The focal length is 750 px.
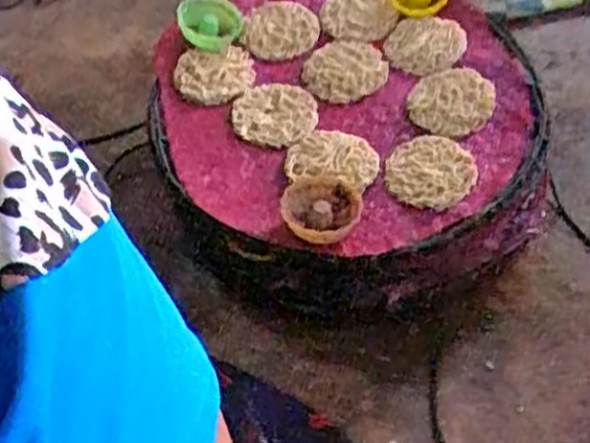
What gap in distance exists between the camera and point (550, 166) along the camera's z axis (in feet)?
2.126

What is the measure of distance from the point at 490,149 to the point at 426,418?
0.227 m

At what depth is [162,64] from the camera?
2.370ft

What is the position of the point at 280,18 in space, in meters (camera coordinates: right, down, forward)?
(-0.014, -0.195, 0.726)

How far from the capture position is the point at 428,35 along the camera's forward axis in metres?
0.677

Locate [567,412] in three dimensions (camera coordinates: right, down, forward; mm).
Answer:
(219, 154, 600)

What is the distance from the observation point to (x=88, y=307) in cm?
20.8

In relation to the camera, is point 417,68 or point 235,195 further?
point 417,68

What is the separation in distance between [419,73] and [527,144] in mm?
124

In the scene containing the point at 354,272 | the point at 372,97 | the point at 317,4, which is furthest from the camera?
the point at 317,4

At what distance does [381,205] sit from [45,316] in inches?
17.03

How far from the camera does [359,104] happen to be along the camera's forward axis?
2.199 feet

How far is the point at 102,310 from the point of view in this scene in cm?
21.4

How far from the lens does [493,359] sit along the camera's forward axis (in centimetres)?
62.7

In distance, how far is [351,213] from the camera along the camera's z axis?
1.932 ft

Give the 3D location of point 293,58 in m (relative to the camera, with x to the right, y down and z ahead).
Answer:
(-0.001, -0.152, 0.701)

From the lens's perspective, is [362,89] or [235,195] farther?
[362,89]

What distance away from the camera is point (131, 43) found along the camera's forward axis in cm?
89.9

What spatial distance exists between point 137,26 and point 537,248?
20.56 inches

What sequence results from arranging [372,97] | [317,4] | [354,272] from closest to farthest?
1. [354,272]
2. [372,97]
3. [317,4]

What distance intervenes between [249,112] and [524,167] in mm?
241

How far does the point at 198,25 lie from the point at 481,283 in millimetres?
353
